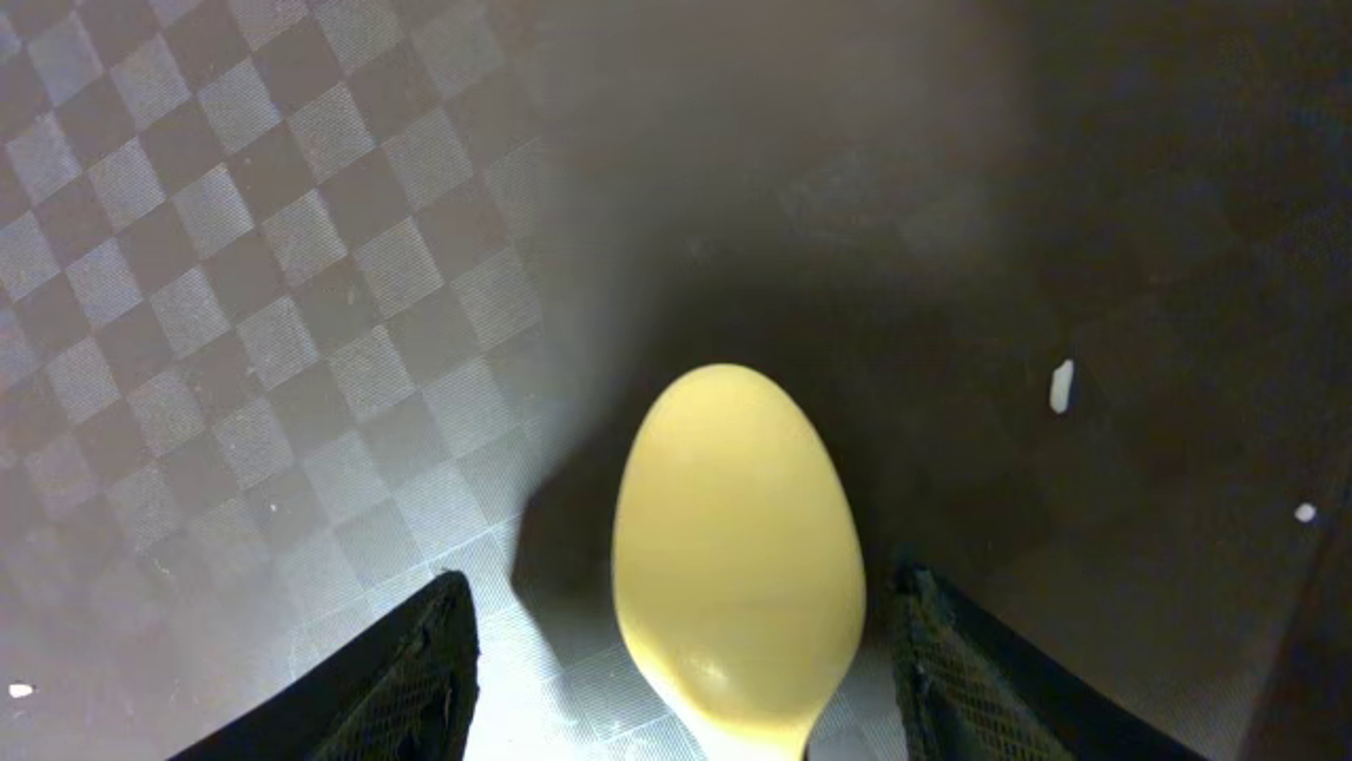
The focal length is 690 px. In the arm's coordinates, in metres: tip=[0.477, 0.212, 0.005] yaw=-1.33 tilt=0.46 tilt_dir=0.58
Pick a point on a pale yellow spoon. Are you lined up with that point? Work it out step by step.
Pale yellow spoon: at (740, 563)
Where the gripper would land: (668, 629)
Offset right in the image ≈ 0.010 m
Offset up in the image ≈ 0.010 m
Image right, in the arm's axes = (cos(yaw), sin(yaw)) = (cos(-1.33), sin(-1.33)) = (0.238, -0.971)
Image up, in the arm's axes = (-sin(yaw), cos(yaw)) = (0.971, 0.238)
Move = offset right × image right + offset up × image up = 0.010 × (0.238, -0.971) + 0.010 × (0.971, 0.238) = (0.012, -0.007) m
Target = tip + move = (0.477, 0.212) + (0.012, -0.007) = (0.489, 0.205) m
Distance to move = √(0.012² + (-0.007)²) = 0.014 m
Lined up (within 0.02 m)? 0.014 < 0.02, so yes
